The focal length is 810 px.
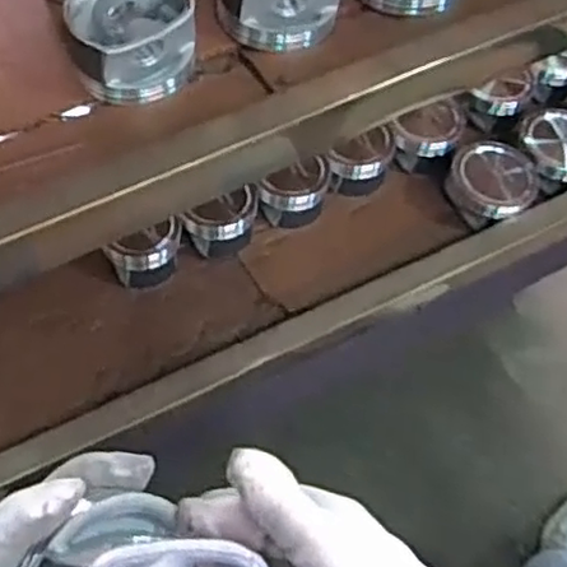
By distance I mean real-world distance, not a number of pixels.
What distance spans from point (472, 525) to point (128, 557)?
1.03m

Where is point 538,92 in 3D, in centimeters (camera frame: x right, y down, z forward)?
(26.3, -20.4, 88.6)

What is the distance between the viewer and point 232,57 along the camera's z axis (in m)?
0.49

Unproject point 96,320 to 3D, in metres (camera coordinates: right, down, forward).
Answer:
(-0.169, 0.033, 0.727)

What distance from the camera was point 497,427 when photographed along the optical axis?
1232 mm

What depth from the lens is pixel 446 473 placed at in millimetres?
1227

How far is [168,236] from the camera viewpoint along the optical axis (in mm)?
732

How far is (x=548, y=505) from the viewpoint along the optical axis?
121.9 cm

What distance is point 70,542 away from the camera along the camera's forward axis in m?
0.27

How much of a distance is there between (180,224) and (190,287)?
0.06 m

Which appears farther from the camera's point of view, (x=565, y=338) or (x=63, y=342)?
(x=565, y=338)

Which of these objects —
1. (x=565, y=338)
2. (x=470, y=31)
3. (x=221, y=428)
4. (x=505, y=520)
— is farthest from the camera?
(x=565, y=338)

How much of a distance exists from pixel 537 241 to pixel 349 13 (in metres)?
0.37

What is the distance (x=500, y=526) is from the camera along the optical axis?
3.970 ft

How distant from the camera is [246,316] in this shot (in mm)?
750

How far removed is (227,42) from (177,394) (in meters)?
0.30

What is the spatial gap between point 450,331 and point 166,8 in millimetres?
851

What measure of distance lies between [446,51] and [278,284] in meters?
0.35

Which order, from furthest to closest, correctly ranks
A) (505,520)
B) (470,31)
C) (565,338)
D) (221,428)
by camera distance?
(565,338)
(505,520)
(221,428)
(470,31)

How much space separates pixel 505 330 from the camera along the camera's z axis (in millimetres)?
1331

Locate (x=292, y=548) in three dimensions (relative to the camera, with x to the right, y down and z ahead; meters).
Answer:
(0.001, 0.080, 0.272)

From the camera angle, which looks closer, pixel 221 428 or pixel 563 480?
pixel 221 428

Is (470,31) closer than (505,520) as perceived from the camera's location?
Yes
